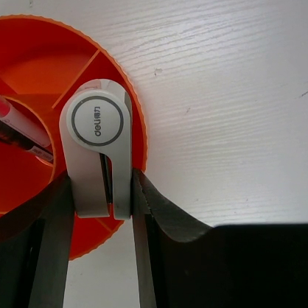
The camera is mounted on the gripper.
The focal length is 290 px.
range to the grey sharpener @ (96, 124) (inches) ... 4
